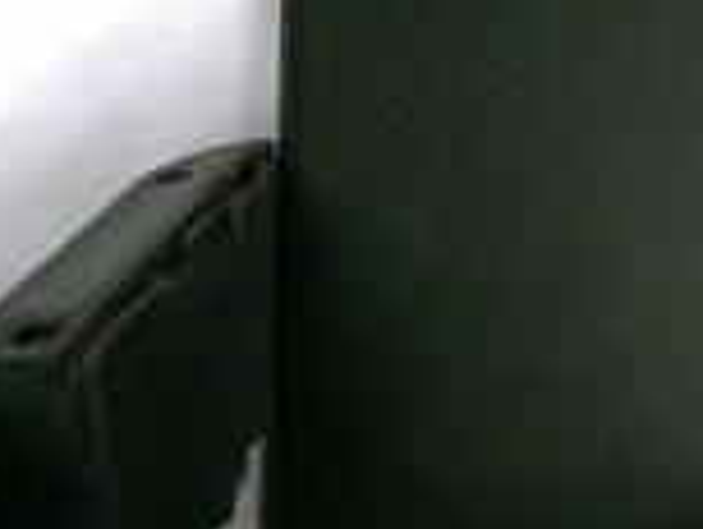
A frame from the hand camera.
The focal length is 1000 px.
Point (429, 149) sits 3.7 in from the camera.
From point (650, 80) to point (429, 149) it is 0.8 in.
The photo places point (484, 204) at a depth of 3.6 in.
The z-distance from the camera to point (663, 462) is 3.4 in.
